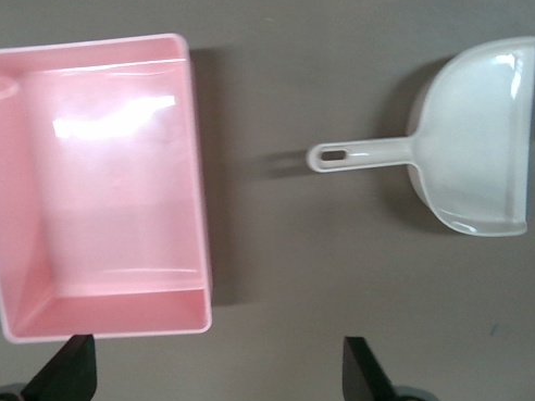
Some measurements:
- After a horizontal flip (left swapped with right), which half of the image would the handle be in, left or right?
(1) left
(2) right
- 1
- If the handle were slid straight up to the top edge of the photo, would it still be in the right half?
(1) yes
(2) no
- 1
